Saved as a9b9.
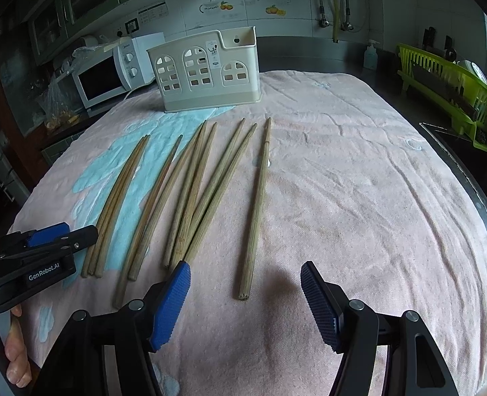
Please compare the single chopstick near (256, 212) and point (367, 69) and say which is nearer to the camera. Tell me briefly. the single chopstick near (256, 212)
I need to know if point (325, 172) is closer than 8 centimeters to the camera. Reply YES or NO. NO.
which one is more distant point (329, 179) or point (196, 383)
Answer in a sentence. Point (329, 179) is further.
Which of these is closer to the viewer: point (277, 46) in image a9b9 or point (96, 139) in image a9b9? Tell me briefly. Point (96, 139) in image a9b9, it seems.
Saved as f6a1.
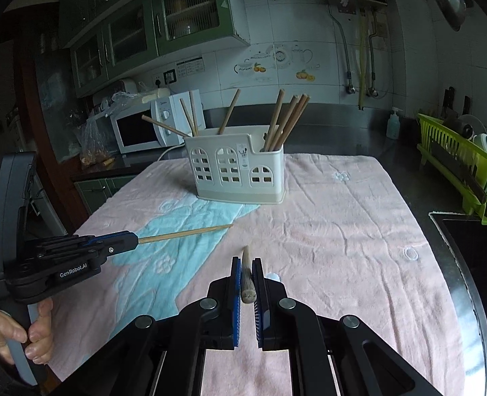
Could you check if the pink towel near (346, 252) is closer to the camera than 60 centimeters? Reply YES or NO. YES.
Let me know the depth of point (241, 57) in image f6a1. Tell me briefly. Depth: 95.5 centimeters.
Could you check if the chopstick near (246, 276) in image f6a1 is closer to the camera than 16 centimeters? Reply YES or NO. YES.
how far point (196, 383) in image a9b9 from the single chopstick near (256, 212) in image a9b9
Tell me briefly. Just about 13.4 centimeters.
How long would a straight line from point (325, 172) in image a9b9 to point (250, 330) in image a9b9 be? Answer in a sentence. The distance is about 15.8 centimeters.
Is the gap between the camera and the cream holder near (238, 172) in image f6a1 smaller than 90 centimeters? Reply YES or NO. YES.
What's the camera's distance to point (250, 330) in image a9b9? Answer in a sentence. It's about 10.8 centimeters away.
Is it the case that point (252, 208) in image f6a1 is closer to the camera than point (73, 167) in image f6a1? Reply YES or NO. YES.
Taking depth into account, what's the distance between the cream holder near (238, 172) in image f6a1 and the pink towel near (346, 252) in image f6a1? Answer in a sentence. I get 24.0 centimeters.
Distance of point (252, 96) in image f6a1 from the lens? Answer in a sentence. It's 107.2 centimeters away.
